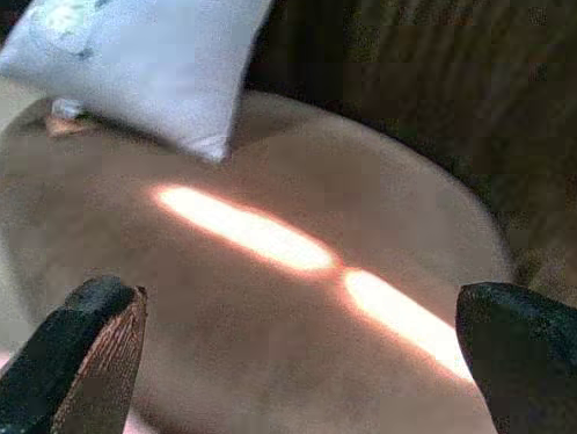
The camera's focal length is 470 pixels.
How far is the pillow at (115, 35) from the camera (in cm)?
48.9
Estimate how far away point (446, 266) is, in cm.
47.1
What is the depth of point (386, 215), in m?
0.507
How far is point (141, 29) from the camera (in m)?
0.472
